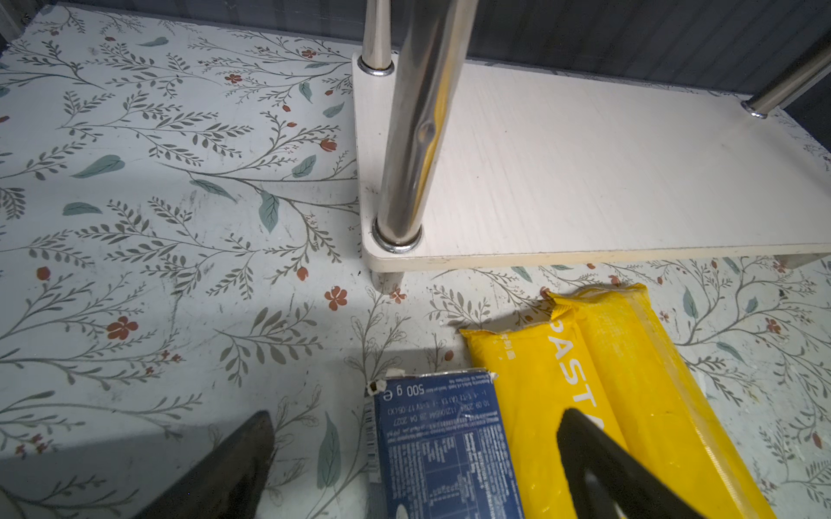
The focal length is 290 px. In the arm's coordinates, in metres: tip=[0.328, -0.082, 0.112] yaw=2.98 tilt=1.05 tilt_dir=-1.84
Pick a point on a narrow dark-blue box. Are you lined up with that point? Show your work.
Narrow dark-blue box: at (439, 456)
Spot straight below the gripper: (392, 436)
Gap right in the image ≈ 0.025 m
Gap up in the image ≈ -0.008 m
Image right, in the arm's axes = (cos(yaw), sin(yaw)) = (cos(2.98), sin(2.98)) = (-0.987, 0.161)
Image up, in the arm's axes = (-sin(yaw), cos(yaw)) = (-0.161, -0.987)
Move = gap right · image right + gap up · image up = 0.025 · (-0.987, 0.161) + (-0.008) · (-0.161, -0.987) = (-0.023, 0.012) m
Target = tip + move = (0.328, -0.082) + (-0.023, 0.012) = (0.305, -0.070) m
Distance to move = √((-0.023)² + 0.012²) = 0.026 m
Lined up (within 0.02 m)? 0.026 ≥ 0.02, so no
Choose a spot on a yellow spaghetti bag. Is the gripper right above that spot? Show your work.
Yellow spaghetti bag: at (679, 442)
Spot straight below the gripper: (392, 436)
Gap right in the image ≈ 0.179 m
Gap up in the image ≈ -0.002 m
Image right, in the arm's axes = (cos(yaw), sin(yaw)) = (cos(2.98), sin(2.98)) = (-0.987, 0.161)
Image up, in the arm's axes = (-sin(yaw), cos(yaw)) = (-0.161, -0.987)
Move = gap right · image right + gap up · image up = 0.179 · (-0.987, 0.161) + (-0.002) · (-0.161, -0.987) = (-0.176, 0.031) m
Target = tip + move = (0.328, -0.082) + (-0.176, 0.031) = (0.152, -0.051) m
Distance to move = √((-0.176)² + 0.031²) = 0.179 m
Lined up (within 0.02 m)? 0.179 ≥ 0.02, so no
